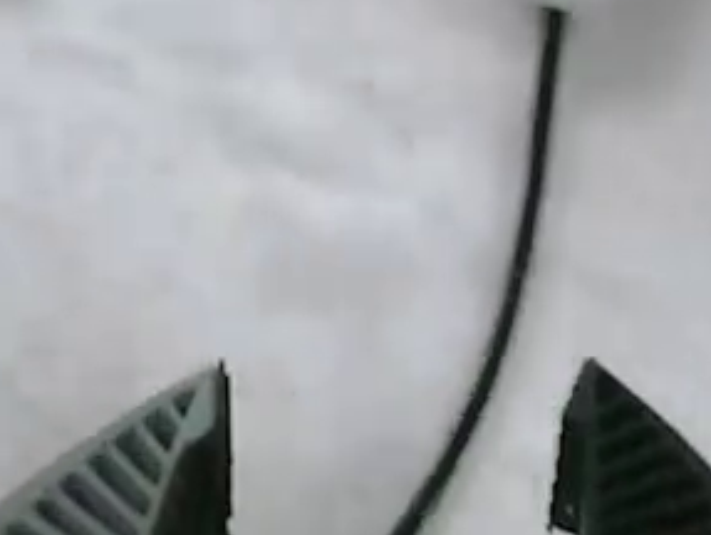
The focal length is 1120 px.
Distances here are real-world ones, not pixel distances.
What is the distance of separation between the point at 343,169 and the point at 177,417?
58 millimetres

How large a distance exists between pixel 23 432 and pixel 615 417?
4.47 inches

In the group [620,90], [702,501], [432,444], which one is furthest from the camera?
[432,444]

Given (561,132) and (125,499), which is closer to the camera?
(125,499)

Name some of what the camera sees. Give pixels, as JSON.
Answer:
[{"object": "black cable", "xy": [504, 323]}]

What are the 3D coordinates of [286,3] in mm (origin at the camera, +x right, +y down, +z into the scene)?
(-10, -39, 162)

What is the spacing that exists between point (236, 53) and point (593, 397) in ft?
0.244

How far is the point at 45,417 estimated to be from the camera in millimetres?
196

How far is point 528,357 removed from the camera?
0.561 feet

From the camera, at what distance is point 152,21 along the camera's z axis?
168 mm

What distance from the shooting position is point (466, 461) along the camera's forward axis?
17.8 centimetres

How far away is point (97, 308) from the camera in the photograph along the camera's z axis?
0.186 metres

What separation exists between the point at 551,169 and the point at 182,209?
0.189 feet

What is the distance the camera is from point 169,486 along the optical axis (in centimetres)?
11.1

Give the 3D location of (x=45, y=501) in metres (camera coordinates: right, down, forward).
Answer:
(-0.029, 0.022, 0.107)

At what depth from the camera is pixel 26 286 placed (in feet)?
0.620

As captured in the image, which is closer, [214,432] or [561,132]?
[214,432]

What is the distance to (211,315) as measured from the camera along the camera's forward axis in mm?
182
